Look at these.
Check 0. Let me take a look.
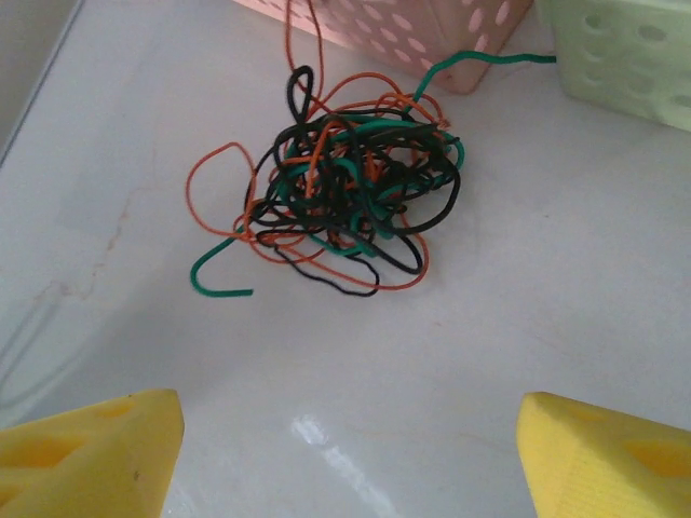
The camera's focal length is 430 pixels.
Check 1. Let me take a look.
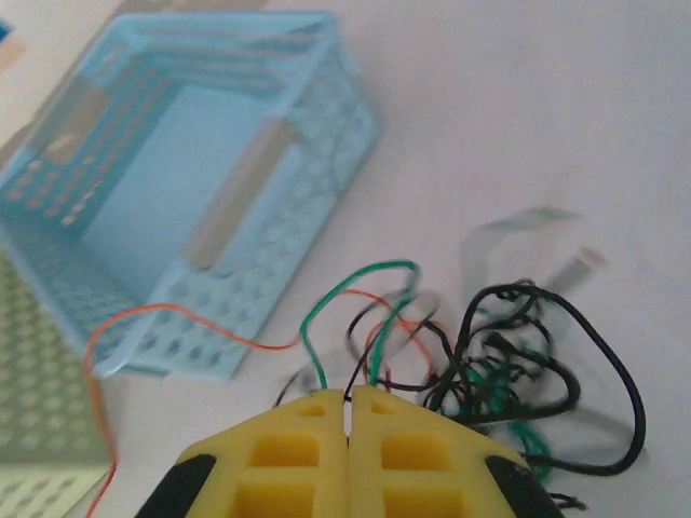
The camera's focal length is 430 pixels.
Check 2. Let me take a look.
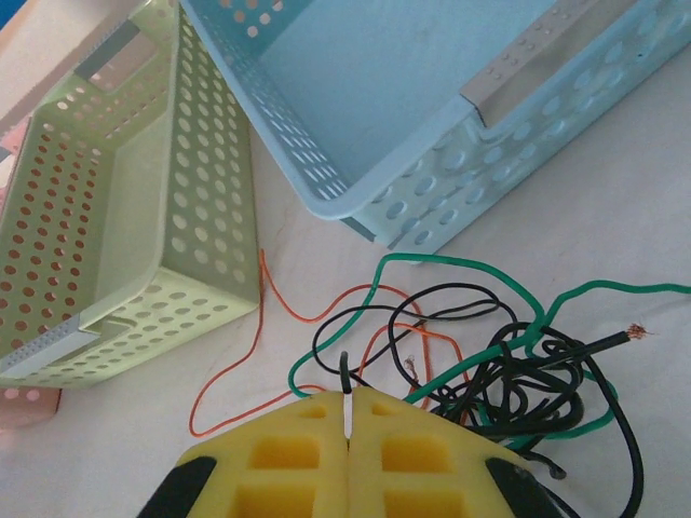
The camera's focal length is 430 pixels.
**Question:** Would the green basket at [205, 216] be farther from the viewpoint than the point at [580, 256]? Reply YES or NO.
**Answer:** YES

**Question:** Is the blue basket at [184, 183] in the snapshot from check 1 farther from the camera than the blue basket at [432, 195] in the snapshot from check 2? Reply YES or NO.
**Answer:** YES

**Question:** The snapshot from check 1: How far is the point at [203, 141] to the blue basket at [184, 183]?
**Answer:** 0.042 m

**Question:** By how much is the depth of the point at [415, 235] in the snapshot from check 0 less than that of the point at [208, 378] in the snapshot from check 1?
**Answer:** 0.051 m

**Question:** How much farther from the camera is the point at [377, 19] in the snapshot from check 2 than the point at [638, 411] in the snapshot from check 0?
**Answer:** 0.162 m

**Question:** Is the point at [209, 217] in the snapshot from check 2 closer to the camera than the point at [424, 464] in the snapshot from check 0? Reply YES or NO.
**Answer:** NO

